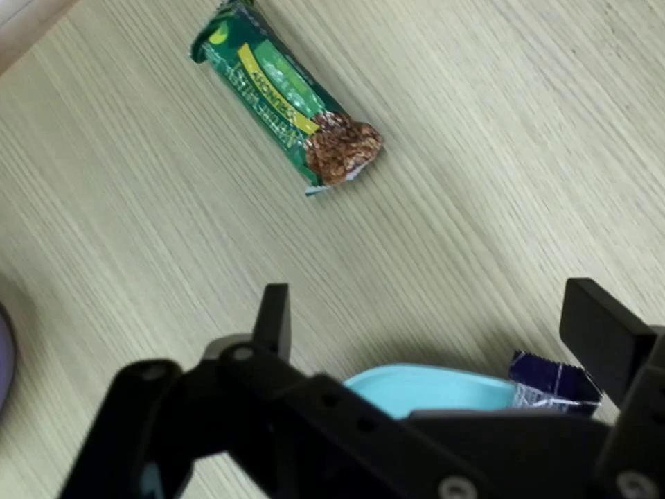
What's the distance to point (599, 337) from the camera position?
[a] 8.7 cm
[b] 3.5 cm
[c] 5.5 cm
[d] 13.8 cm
d
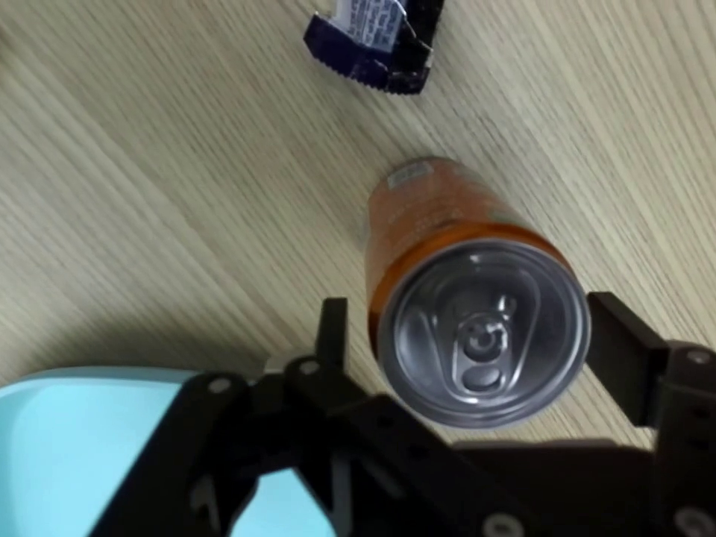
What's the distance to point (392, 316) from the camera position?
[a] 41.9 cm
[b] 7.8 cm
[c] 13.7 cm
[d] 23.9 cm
c
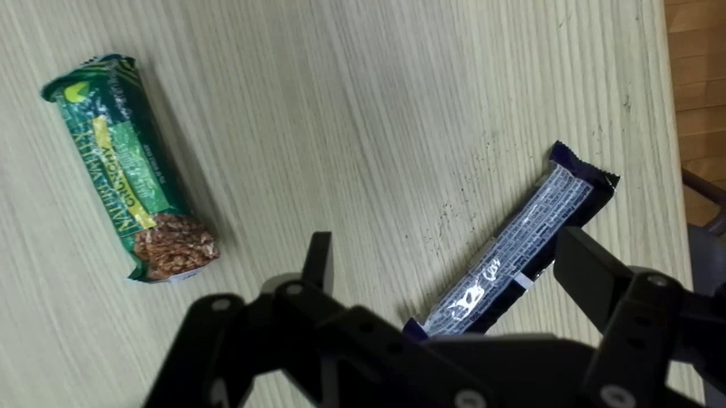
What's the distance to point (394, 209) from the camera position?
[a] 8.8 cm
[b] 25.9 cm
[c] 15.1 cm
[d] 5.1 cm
b
